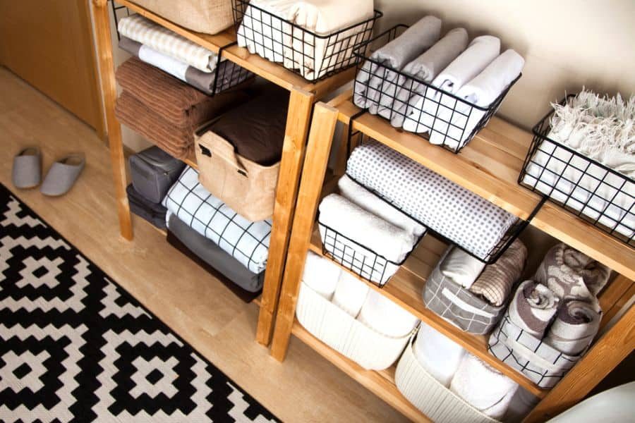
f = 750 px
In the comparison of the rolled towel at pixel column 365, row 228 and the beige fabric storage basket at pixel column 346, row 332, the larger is the beige fabric storage basket.
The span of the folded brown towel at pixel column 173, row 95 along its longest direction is 0.31 metres.
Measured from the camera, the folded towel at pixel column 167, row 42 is 1.92 metres away.
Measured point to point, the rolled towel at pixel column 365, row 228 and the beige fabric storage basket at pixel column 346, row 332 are 0.38 metres apart.
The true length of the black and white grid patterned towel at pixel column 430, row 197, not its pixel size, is 0.38 metres.
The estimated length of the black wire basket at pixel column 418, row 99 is 0.31 metres.
